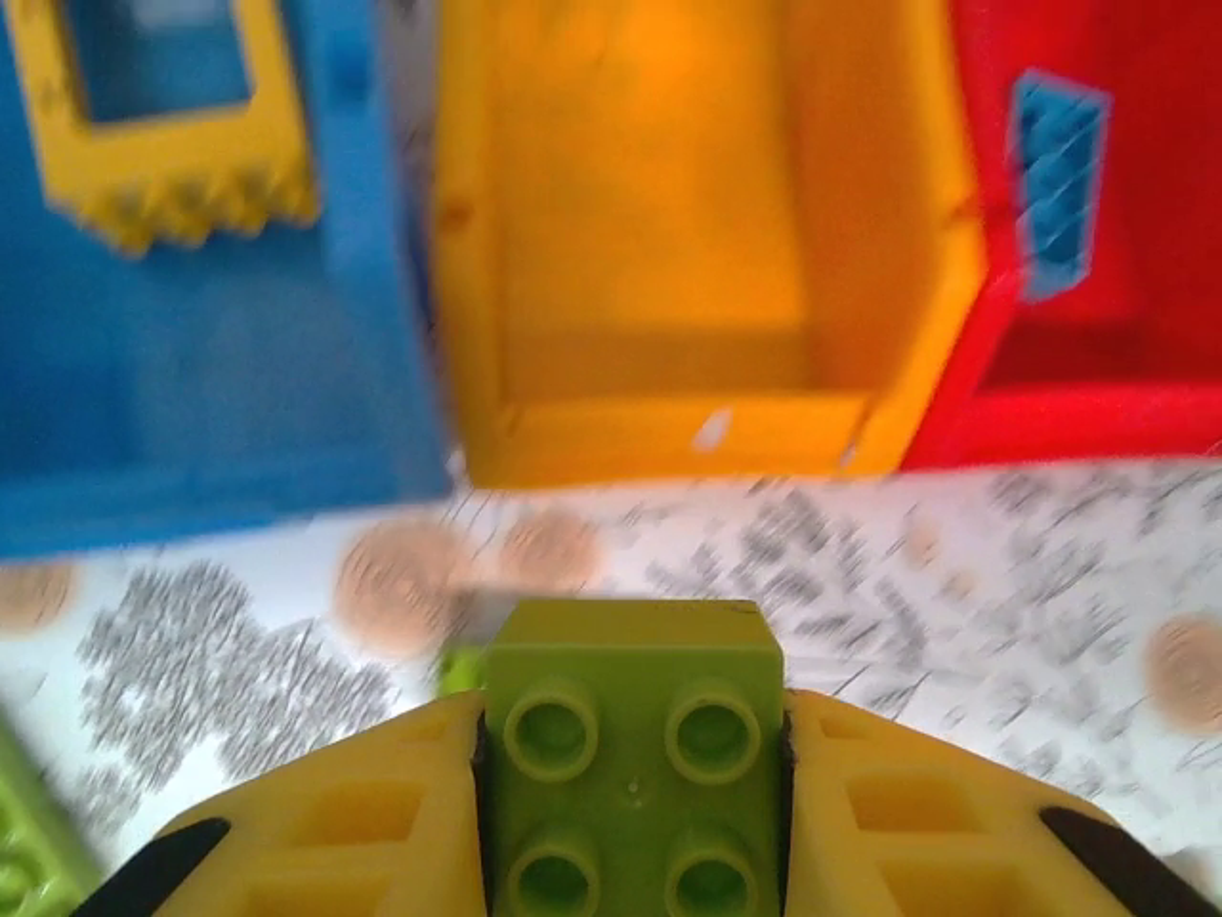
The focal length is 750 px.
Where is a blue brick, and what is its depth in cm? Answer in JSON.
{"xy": [1056, 163], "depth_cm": 23.4}
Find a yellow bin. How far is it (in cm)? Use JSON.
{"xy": [650, 430], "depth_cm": 19.1}
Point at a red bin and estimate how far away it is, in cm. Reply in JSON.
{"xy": [1146, 402], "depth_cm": 20.6}
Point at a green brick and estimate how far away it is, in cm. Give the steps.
Location: (631, 717)
Opposite edges: (484, 758), (783, 758)
Apparent size = 783 - 484 = 299 px
Actual size ~ 3.1 cm
Depth = focal length * actual size / apparent size = 750 * 3.1 / 299 = 7.8 cm
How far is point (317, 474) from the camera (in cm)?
16.1
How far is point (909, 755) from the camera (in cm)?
7.2
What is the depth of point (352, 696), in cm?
21.3
